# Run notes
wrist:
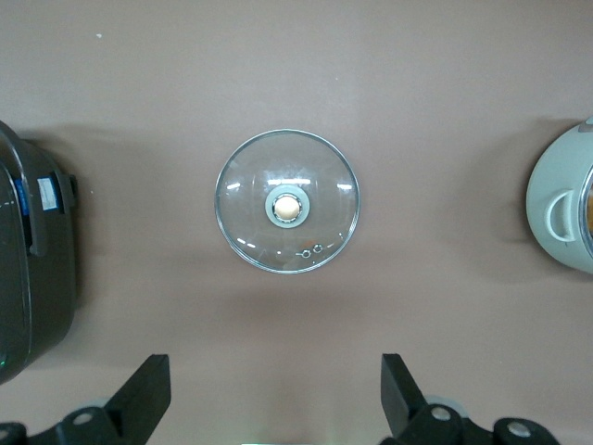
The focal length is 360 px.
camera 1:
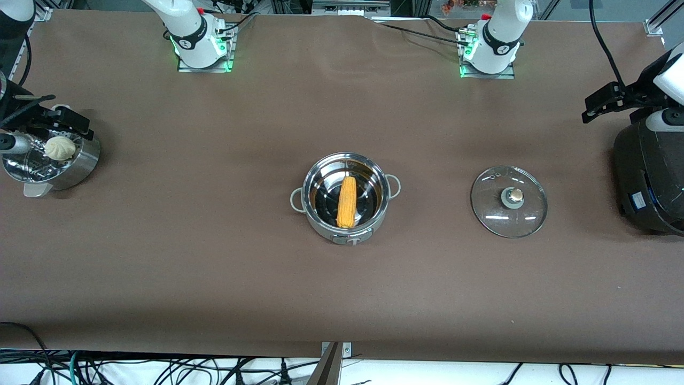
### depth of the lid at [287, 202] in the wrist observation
57.9 cm

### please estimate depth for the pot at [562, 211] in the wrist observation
49.6 cm

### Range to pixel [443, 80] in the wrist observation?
56.7 cm

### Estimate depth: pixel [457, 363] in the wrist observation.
64.9 cm

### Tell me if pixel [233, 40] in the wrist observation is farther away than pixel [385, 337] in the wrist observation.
nope

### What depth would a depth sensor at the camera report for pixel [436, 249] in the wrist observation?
61.3 cm

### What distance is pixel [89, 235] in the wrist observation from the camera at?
60.7 cm

